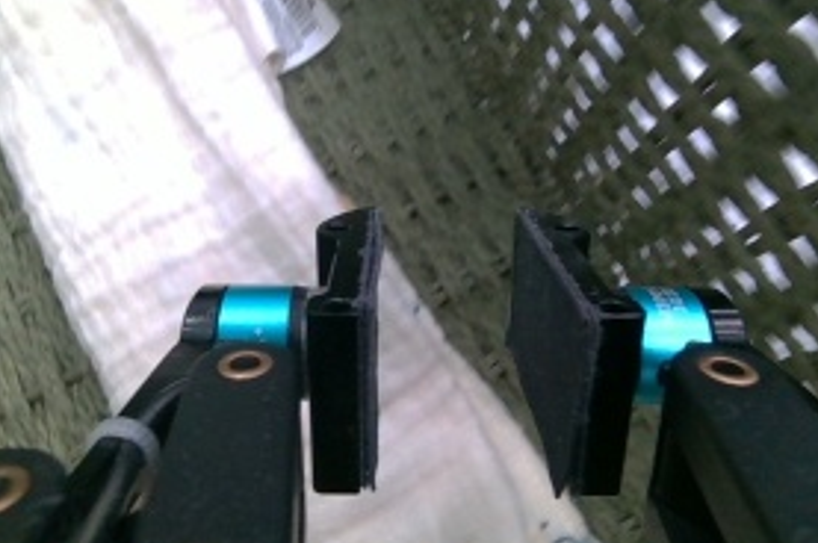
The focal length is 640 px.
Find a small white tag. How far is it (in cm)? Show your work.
Location: (302, 19)
Edges: (270, 20), (327, 4)
Apparent size = √((327 − 270)² + (20 − 4)²) = 59 px
Actual size ≈ 1.9 cm
Distance = focal length × actual size / apparent size = 640 × 1.9 / 59 = 20.6 cm
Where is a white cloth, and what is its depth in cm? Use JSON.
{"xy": [178, 193], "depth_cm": 18.4}
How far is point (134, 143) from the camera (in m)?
0.188
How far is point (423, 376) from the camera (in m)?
0.172
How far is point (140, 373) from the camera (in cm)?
16.9
